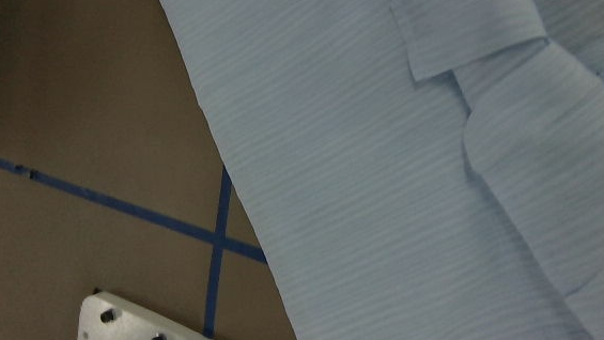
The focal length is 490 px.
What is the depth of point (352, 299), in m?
0.332
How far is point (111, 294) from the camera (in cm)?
43.9
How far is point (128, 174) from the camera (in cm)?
43.2
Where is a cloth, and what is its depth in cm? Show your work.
Location: (448, 221)
Edge pixels: (238, 190), (569, 52)
Size in pixels = √((569 − 238)² + (190 − 52)²) = 359 px
Real size ≈ 24.1 cm
Distance from the camera = focal length × real size / size in pixels = 490 × 24.1 / 359 = 32.9 cm
